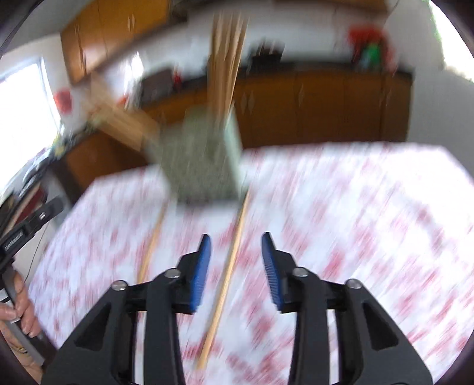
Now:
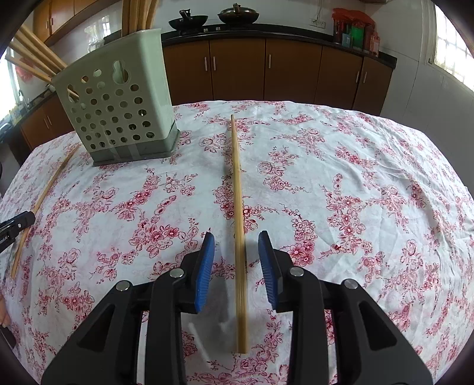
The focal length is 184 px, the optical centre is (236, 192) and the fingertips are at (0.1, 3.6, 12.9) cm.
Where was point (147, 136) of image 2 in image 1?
[223, 187]
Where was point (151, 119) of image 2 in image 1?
[228, 177]
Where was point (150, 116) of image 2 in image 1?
[227, 175]
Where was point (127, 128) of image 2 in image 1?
[207, 182]
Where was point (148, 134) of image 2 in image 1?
[224, 186]
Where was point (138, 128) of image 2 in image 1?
[217, 183]
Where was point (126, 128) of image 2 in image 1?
[207, 182]
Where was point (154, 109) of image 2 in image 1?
[231, 170]
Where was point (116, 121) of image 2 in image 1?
[199, 177]
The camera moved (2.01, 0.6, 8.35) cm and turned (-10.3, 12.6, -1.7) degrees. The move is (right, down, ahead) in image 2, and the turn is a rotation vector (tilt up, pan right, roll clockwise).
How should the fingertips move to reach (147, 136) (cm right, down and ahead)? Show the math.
Match in image 1: (223, 187)
Lens distortion: too large to triangulate
Depth: about 17.5 cm
Right of the camera: about -9.7 cm
Down from the camera: about -6.1 cm
From the fingertips = (right, down, depth) - fingertips = (-9.7, -6.1, 17.5) - (0.1, 3.6, 12.9) = (-9.8, -9.7, 4.6) cm
Between the fingers? no
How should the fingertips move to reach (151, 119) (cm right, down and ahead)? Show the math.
Match in image 1: (228, 177)
Lens distortion: too large to triangulate
Depth: about 16.0 cm
Right of the camera: about -8.5 cm
Down from the camera: about -7.4 cm
From the fingertips = (right, down, depth) - fingertips = (-8.5, -7.4, 16.0) - (0.1, 3.6, 12.9) = (-8.6, -11.0, 3.1) cm
Between the fingers? no
